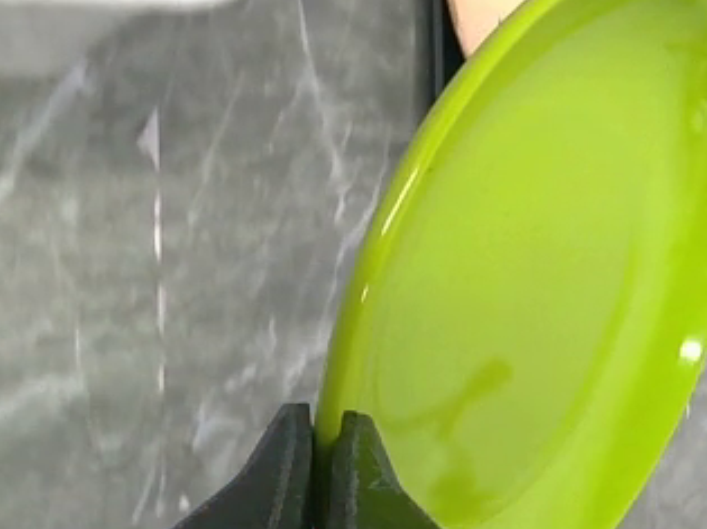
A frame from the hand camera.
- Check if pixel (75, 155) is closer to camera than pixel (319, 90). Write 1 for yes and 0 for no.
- 1
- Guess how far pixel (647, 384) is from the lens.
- About 233 mm.
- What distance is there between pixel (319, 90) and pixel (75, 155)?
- About 125 mm.
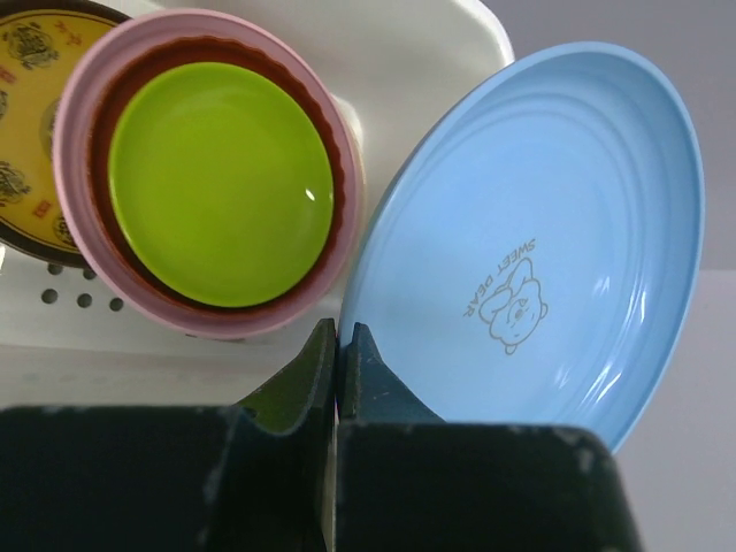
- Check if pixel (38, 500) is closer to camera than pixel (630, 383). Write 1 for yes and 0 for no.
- 1
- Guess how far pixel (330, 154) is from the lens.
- About 324 mm.
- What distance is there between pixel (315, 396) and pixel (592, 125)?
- About 157 mm.
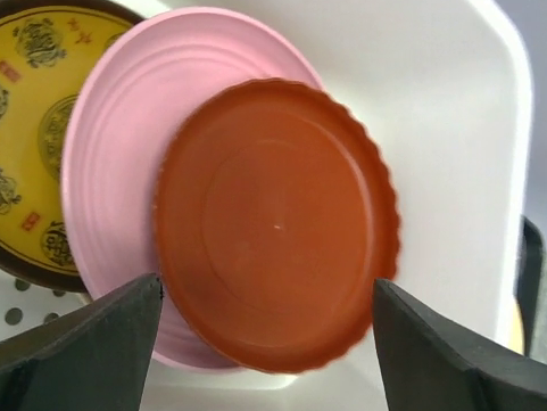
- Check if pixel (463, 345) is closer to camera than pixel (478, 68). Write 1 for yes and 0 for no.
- 1
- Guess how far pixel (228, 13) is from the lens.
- About 246 mm.
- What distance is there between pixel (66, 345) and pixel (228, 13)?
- About 207 mm.
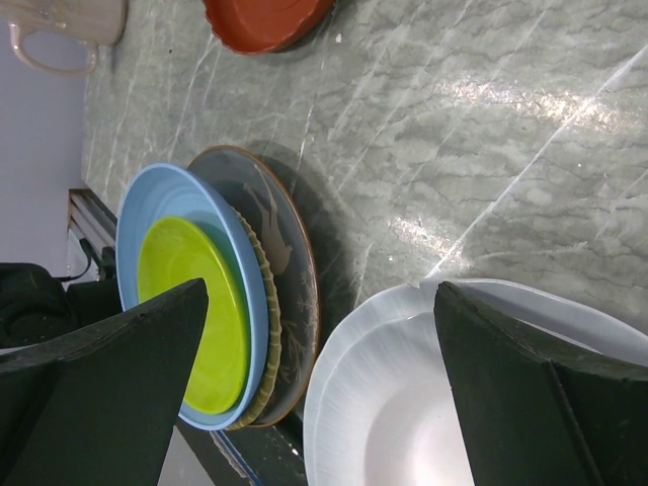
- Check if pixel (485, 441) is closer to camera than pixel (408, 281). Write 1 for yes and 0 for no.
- 1
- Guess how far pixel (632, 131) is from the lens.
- About 146 mm.
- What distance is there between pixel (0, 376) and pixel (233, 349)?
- About 215 mm.
